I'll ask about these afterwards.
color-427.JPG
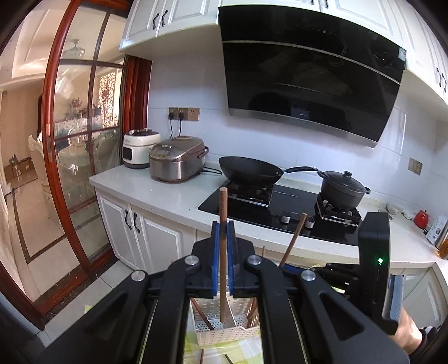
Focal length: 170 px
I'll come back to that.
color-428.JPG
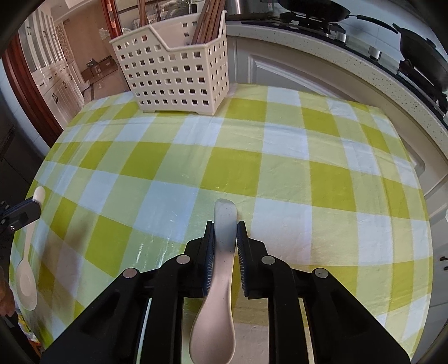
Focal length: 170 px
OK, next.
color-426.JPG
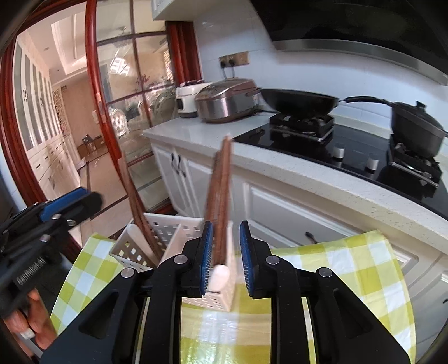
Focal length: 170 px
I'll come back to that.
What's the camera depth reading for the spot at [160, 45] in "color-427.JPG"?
about 29.8 inches
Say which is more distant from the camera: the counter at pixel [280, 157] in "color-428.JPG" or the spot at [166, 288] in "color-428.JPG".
the counter at pixel [280, 157] in "color-428.JPG"
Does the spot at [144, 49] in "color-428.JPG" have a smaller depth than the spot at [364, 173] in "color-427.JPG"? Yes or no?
yes
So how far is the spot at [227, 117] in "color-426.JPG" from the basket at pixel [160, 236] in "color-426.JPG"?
about 27.4 inches
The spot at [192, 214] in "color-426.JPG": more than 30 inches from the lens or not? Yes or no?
yes
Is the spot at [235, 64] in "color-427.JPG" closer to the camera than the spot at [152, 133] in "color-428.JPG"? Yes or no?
no
